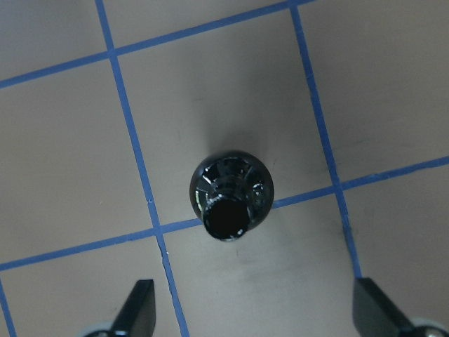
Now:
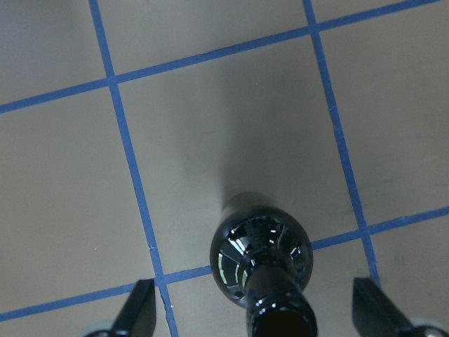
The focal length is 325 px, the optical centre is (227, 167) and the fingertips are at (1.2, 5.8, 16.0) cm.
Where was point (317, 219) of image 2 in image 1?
[295, 176]
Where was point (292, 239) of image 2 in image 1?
[256, 177]
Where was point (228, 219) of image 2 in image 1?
[204, 161]
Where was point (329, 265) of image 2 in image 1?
[306, 217]
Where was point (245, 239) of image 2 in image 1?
[217, 174]
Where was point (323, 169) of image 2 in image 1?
[301, 131]
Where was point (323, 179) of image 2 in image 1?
[301, 140]
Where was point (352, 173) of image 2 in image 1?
[327, 135]
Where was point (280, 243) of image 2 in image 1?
[246, 178]
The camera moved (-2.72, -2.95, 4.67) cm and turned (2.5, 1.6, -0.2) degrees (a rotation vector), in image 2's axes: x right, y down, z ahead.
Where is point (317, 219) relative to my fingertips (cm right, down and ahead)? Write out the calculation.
Match in image 1: (295, 176)
Lens distortion: small
Corrected for the turn = (295, 176) rotated by (-2.5, -1.6, 0.2) degrees = (286, 190)
Parallax in x = 286 - 317 = -31 px
Pixels from centre = 286 - 227 = 59 px
Depth = (focal length · move right - pixels from centre · move ahead) / parallax = (325 · (-2.72) - 59 · 4.67) / (-31) = (-884 - 275.53) / (-31) = -1159.53 / (-31) = 37.4 cm
Right of the camera = (x - centre x) · depth / focal length = (317 - 227) · 37.4 / 325 = 10.4 cm
Down from the camera = (y - centre y) · depth / focal length = (219 - 167) · 37.4 / 325 = 6.0 cm
From the fingertips = (right, down, depth) - fingertips = (10.4, 6.0, 37.4) - (1.2, 5.8, 16.0) = (9.2, 0.2, 21.4) cm
Between the fingers? no
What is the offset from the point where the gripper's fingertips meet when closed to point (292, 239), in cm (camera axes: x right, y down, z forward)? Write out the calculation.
Match in image 1: (256, 177)
Lens distortion: small
Corrected for the turn = (256, 177) rotated by (-2.5, -1.6, 0.2) degrees = (247, 191)
Parallax in y = 191 - 239 = -48 px
Pixels from centre = 191 - 167 = 24 px
Depth = (focal length · move down - pixels from centre · move ahead) / parallax = (325 · (-2.95) - 24 · 4.67) / (-48) = (-958.75 - 112.08) / (-48) = -1070.83 / (-48) = 22.3 cm
Right of the camera = (x - centre x) · depth / focal length = (292 - 227) · 22.3 / 325 = 4.5 cm
Down from the camera = (y - centre y) · depth / focal length = (239 - 167) · 22.3 / 325 = 4.9 cm
From the fingertips = (right, down, depth) - fingertips = (4.5, 4.9, 22.3) - (1.2, 5.8, 16.0) = (3.3, -0.9, 6.3) cm
Between the fingers? no
